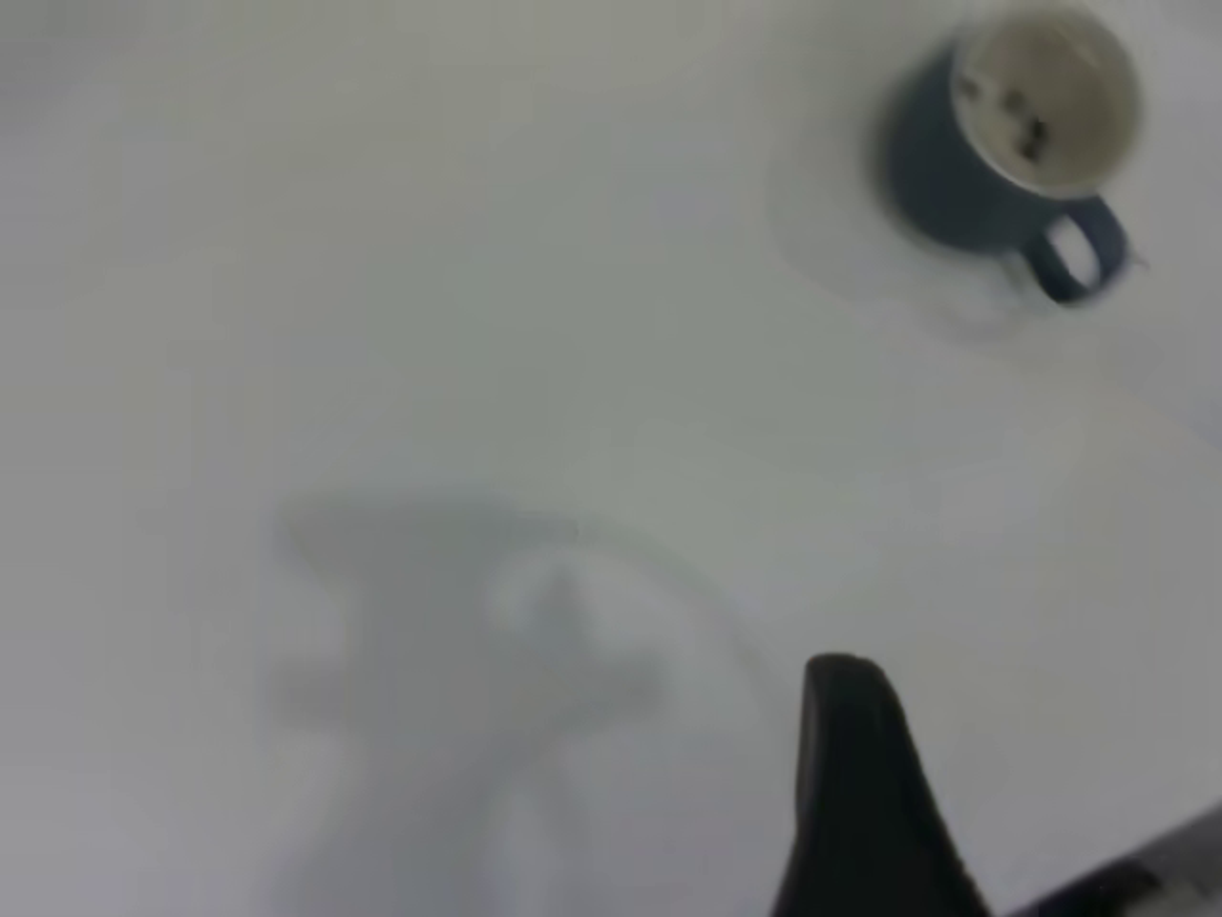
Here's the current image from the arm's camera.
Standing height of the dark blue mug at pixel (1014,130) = 3.5 inches
